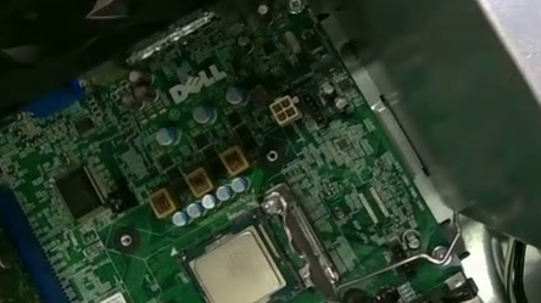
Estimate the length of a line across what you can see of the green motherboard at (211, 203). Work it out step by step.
Physical size ≈ 15.9 cm
Edge pixels: (64, 289), (371, 111)
Apparent size = √((371 - 64)² + (289 - 111)²) = 355 px
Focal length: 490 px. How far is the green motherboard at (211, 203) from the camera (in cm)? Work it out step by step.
Depth = focal length × physical size / apparent size = 490 × 15.9 / 355 = 21.9 cm
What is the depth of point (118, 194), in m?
0.216
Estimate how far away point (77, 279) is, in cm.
21.3
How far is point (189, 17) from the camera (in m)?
0.224
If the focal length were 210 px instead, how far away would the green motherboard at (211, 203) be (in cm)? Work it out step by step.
Depth = focal length × physical size / apparent size = 210 × 15.9 / 355 = 9.4 cm
